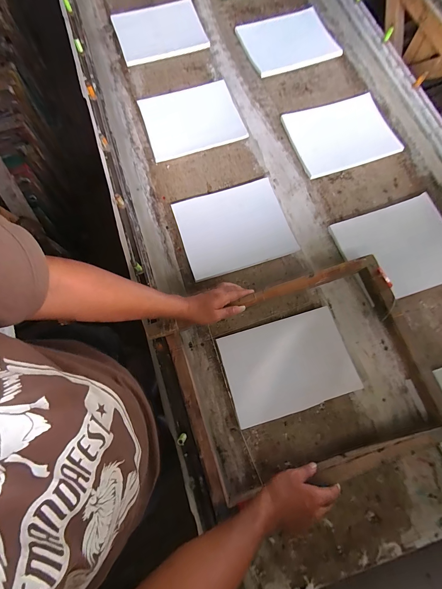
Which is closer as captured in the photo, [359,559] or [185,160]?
[359,559]

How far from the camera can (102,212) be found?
1447 millimetres

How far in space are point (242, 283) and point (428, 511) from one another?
1.904 ft

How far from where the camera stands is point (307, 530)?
0.527 m

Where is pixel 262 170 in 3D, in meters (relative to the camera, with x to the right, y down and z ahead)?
(0.112, -0.336, 0.725)

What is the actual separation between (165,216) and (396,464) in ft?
2.479

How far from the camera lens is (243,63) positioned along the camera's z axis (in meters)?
0.798

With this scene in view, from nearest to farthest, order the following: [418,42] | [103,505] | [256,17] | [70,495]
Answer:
[70,495], [103,505], [256,17], [418,42]

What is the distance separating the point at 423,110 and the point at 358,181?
0.255 m

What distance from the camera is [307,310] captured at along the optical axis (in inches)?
24.61

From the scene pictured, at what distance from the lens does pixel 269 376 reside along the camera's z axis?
1.930ft

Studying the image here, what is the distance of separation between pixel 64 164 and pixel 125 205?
885mm

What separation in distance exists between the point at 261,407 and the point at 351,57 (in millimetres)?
1018

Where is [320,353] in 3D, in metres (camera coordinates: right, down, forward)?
(0.213, 0.127, 0.573)

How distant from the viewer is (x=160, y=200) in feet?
2.326

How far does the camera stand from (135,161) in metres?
0.733

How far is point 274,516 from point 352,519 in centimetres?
21.8

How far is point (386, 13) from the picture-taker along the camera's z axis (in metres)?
1.018

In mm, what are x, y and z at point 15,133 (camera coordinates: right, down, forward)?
(-901, -707, 1172)

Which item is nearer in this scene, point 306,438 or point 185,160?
point 306,438

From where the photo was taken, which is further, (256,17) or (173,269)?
(256,17)

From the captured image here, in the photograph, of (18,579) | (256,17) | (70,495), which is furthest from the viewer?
(256,17)

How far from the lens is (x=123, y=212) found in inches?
26.27
